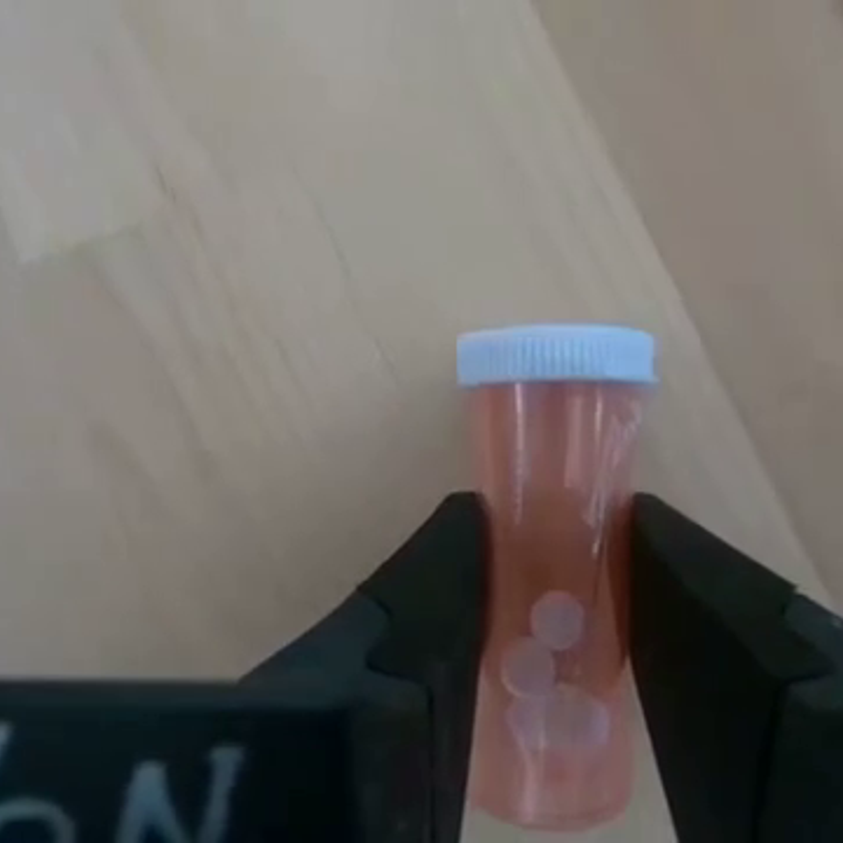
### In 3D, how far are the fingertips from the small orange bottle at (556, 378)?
0.030 metres

